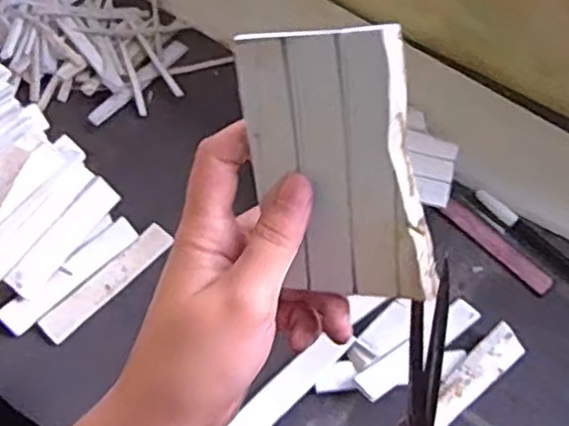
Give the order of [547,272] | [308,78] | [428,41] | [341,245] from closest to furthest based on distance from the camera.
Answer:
[308,78] → [341,245] → [547,272] → [428,41]

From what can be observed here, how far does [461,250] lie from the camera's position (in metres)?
0.513

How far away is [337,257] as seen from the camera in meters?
0.278

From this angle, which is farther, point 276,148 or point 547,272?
point 547,272

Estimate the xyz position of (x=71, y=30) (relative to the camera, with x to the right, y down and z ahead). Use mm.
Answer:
(-185, -159, 592)

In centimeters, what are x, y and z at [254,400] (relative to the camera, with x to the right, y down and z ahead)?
(-2.0, 12.4, 44.5)

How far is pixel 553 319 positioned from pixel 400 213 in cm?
28.4

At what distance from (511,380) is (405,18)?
0.342 metres

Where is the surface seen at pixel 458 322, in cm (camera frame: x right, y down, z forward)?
(12.5, 7.9, 47.7)

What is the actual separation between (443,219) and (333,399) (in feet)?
0.553

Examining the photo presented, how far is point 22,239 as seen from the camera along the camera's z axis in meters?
0.465

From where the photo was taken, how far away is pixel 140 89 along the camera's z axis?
1.901 feet

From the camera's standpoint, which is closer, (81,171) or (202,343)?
(202,343)

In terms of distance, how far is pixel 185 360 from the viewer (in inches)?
9.91

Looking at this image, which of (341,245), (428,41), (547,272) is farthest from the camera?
(428,41)

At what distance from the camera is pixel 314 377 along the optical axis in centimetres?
45.2

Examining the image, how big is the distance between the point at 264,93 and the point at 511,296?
0.316 m

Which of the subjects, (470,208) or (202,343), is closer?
(202,343)

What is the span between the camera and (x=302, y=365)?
45.5cm

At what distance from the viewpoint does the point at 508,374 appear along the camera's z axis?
461 millimetres

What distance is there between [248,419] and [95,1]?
0.411 metres

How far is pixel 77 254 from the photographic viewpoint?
482 millimetres

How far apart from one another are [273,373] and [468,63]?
34.6 cm
